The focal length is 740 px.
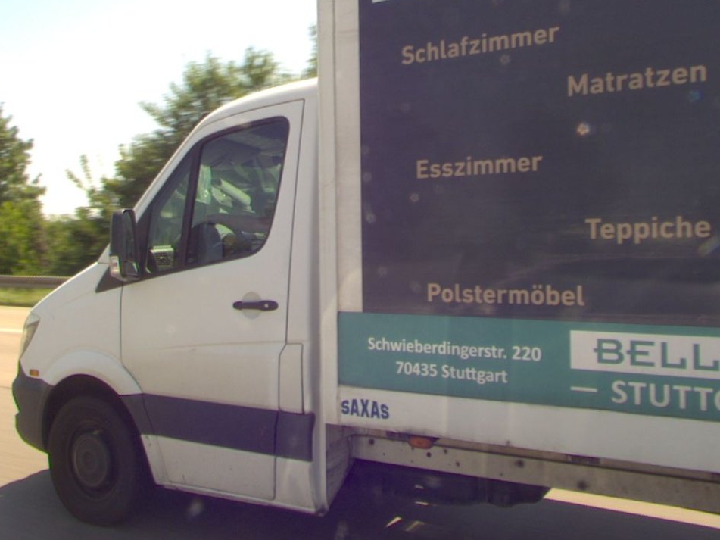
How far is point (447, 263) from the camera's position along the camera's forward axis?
3057 mm

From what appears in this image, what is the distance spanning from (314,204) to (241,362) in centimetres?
85

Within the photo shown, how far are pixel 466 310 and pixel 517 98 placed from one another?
0.81 metres

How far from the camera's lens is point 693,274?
2498mm

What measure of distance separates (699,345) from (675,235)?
351mm

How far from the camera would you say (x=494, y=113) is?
9.50 feet

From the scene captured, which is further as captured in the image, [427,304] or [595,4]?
[427,304]

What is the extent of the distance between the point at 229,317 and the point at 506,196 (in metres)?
1.49

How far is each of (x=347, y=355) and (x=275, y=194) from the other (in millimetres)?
783

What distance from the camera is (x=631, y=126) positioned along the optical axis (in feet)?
8.40

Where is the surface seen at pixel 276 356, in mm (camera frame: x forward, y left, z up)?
(3407, 384, -381)

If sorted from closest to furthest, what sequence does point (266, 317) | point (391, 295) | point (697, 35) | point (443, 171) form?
1. point (697, 35)
2. point (443, 171)
3. point (391, 295)
4. point (266, 317)

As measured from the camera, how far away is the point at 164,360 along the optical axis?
3.77 metres

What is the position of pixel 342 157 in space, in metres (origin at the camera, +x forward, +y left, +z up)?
(3.45, 0.08, 0.50)

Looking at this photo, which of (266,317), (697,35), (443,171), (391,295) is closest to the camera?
(697,35)

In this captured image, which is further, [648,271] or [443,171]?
[443,171]

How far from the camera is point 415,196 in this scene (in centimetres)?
314

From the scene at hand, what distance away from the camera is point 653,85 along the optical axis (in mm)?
2536

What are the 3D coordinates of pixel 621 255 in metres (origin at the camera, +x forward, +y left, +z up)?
(2.59, -0.88, 0.05)

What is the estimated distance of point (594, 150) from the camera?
8.58ft

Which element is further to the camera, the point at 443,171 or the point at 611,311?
the point at 443,171

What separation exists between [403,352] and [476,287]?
402 mm

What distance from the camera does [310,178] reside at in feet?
11.2
